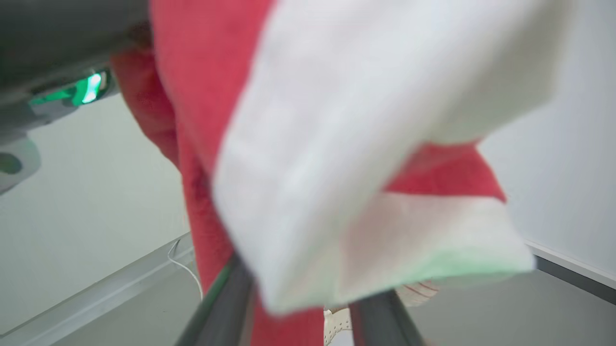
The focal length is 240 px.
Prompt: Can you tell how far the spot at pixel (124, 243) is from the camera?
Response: About 649 mm

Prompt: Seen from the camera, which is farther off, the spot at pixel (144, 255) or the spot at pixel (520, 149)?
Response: The spot at pixel (144, 255)

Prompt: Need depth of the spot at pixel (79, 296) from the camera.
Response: About 592 mm

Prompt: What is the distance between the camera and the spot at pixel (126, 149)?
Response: About 606 mm

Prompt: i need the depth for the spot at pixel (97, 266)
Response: About 617 mm

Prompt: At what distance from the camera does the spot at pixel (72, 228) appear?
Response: About 567 mm

